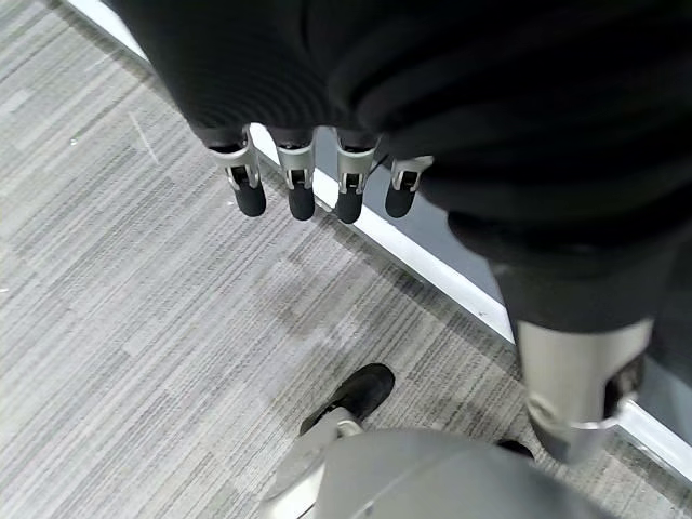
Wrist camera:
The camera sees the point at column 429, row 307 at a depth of 0.628 metres.
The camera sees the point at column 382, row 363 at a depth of 0.602 metres.
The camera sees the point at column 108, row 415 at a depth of 0.586 metres.
